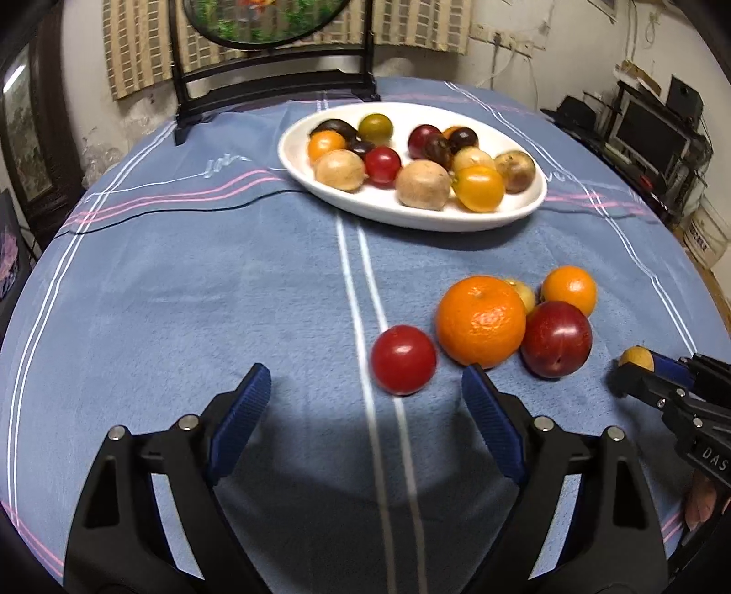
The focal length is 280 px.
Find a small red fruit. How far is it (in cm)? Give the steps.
Position in the image: (402, 359)
Opposite edges: (380, 387), (425, 333)
Apparent size = sqrt((425 - 380)^2 + (387 - 333)^2) = 70 px
True size ≈ 3.0 cm
Depth = focal length * true size / apparent size = 280 * 3.0 / 70 = 12.0 cm
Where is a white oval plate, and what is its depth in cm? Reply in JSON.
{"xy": [411, 214], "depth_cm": 16.1}
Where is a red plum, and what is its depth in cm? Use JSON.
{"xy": [554, 338], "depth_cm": 11.3}
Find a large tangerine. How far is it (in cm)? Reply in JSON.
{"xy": [480, 320], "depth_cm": 11.5}
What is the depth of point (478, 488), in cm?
9.7
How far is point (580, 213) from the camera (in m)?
0.232
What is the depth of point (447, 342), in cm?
12.4
